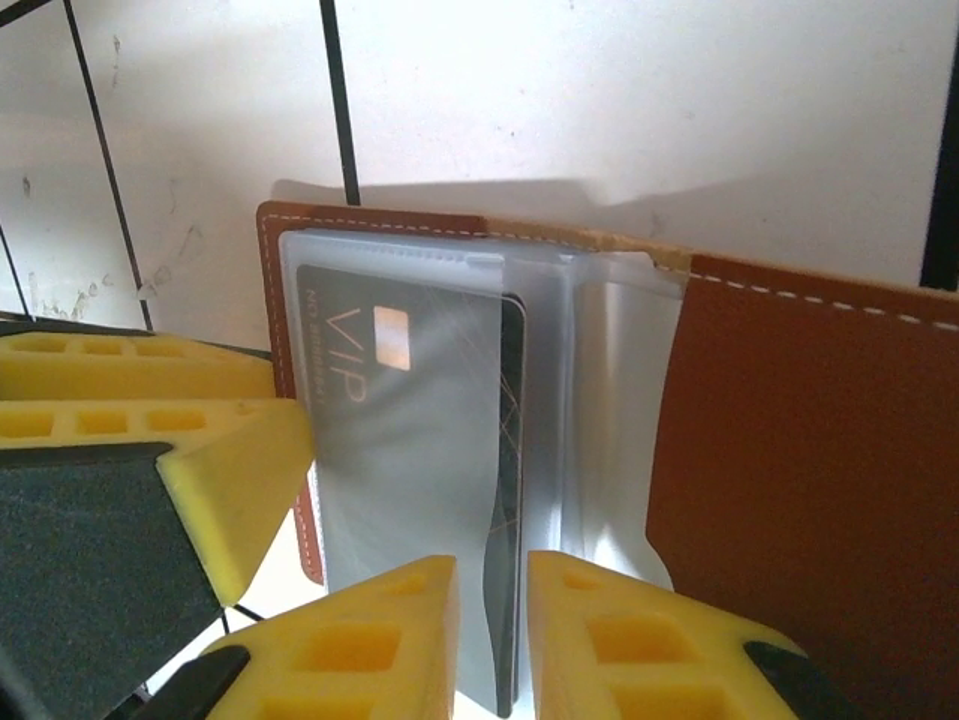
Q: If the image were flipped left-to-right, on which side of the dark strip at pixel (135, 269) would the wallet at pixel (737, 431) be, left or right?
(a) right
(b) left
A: b
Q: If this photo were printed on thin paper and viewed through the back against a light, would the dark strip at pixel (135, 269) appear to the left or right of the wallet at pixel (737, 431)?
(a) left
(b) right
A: b
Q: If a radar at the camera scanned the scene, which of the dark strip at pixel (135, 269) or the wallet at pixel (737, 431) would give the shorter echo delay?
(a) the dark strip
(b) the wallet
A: b
